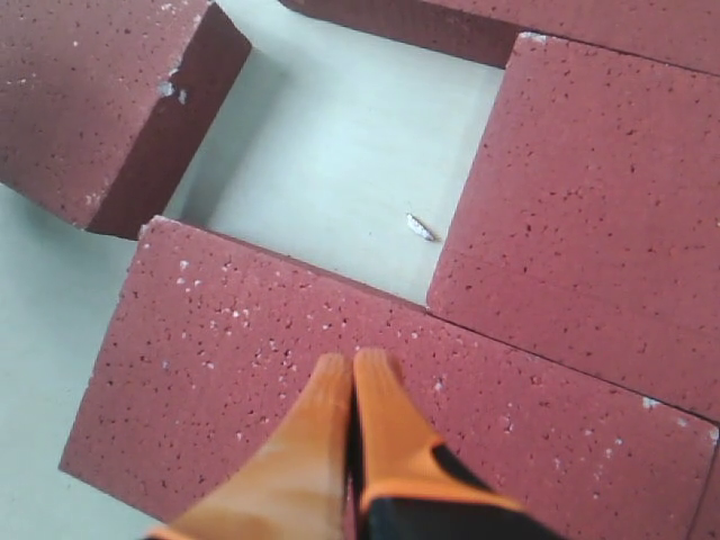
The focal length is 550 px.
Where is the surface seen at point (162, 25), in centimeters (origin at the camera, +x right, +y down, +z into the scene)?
(-8.7, -9.9, 24.9)

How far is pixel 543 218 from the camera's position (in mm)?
212

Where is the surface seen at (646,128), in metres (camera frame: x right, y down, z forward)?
(0.107, -0.044, 0.207)

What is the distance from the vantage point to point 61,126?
25.5 cm

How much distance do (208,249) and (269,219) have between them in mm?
54

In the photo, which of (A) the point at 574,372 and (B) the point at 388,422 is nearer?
(B) the point at 388,422

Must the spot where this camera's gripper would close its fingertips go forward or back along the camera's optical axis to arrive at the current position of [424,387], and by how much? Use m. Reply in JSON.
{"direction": "forward", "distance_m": 0.095}

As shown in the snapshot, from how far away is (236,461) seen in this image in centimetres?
22.8

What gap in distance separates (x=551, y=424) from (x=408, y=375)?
5.5 centimetres

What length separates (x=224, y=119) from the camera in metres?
0.294

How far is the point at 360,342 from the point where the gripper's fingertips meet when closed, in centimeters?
10.1

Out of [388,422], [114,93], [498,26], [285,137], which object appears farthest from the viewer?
[285,137]

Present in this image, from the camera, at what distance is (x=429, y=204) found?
270 millimetres

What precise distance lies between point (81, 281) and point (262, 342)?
0.441 ft

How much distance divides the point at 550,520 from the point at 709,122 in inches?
6.12

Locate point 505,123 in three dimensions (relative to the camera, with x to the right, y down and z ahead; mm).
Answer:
(58, -48, 217)

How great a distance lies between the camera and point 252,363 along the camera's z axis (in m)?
0.230

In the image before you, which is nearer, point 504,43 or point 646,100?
point 646,100

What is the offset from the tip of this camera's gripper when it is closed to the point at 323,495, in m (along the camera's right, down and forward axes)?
(-0.004, -0.002, -0.053)

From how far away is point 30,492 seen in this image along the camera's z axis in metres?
0.300

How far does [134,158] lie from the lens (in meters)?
0.253

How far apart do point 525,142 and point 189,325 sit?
0.157 meters

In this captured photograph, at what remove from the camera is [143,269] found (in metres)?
0.242

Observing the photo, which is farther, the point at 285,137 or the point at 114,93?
the point at 285,137

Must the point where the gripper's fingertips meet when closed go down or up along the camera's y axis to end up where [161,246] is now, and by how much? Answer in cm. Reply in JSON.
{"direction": "up", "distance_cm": 3.2}

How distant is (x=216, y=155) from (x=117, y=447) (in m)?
0.147

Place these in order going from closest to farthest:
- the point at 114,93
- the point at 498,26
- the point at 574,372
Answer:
the point at 574,372 → the point at 498,26 → the point at 114,93
